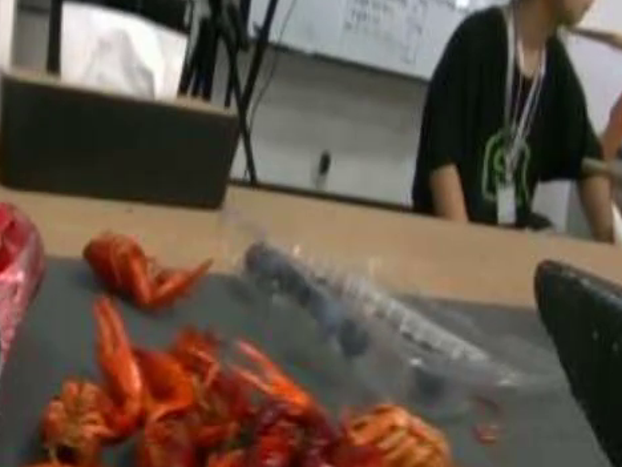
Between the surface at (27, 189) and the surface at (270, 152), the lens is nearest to the surface at (27, 189).
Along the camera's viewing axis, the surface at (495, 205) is 2034mm out.
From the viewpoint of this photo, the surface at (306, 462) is 279mm away.
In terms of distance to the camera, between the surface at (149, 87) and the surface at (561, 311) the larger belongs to the surface at (149, 87).
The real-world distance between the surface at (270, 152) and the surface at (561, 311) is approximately 2801mm.
